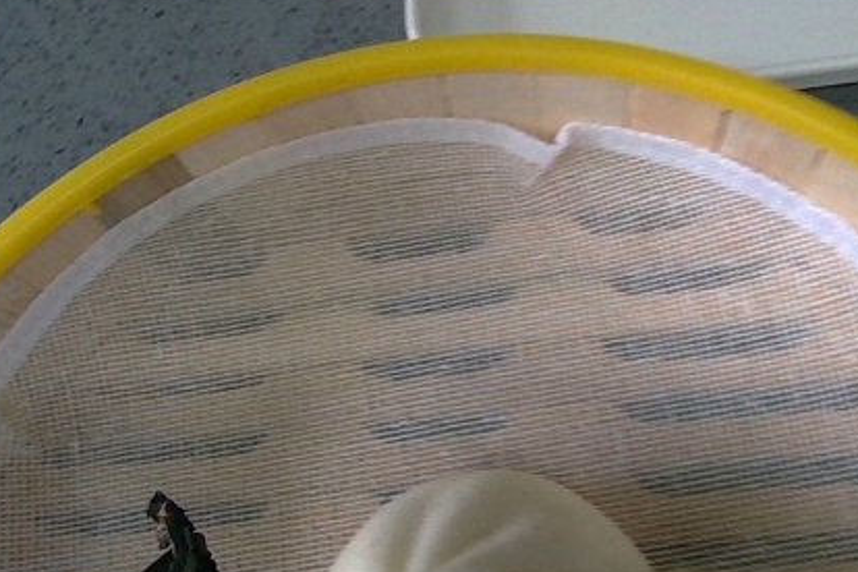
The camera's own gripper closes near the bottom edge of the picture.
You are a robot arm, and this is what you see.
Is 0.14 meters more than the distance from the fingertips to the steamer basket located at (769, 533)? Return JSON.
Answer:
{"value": true}
